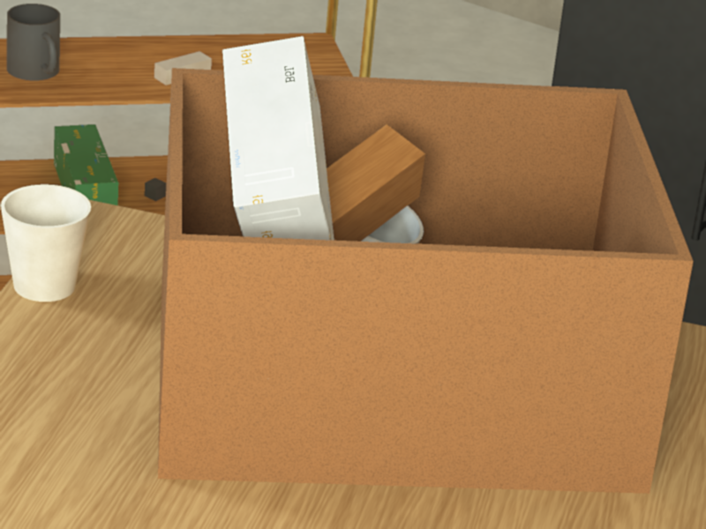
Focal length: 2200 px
i need the depth for the cup near column 45, row 239
About 1.93 metres
Distance from camera to the block near column 373, row 183: does it exceed 1.2 metres?
Yes
closer to camera: pixel column 39, row 271 or pixel column 474, row 68?
Pixel column 39, row 271
The box near column 276, row 142 — depth?
About 1.73 metres
Depth to pixel column 82, row 386, please.
About 1.86 metres
Give me the range from the camera to pixel column 386, row 264.
About 1.67 metres
Camera distance of pixel column 371, row 353?
About 1.71 metres
